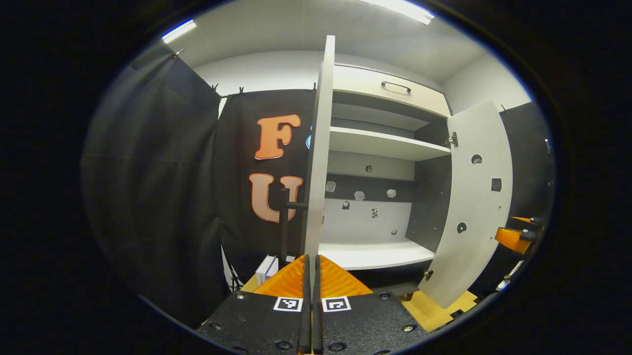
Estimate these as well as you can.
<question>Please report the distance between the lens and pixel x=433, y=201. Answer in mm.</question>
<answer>86mm.</answer>
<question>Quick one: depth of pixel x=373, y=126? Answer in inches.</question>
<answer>4.5in.</answer>
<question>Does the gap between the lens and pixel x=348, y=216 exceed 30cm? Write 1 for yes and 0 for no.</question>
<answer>0</answer>
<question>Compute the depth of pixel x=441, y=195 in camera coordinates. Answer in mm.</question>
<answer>78mm.</answer>
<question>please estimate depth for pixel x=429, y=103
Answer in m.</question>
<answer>0.066m.</answer>
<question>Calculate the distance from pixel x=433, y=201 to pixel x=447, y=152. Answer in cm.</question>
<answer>4.0cm.</answer>
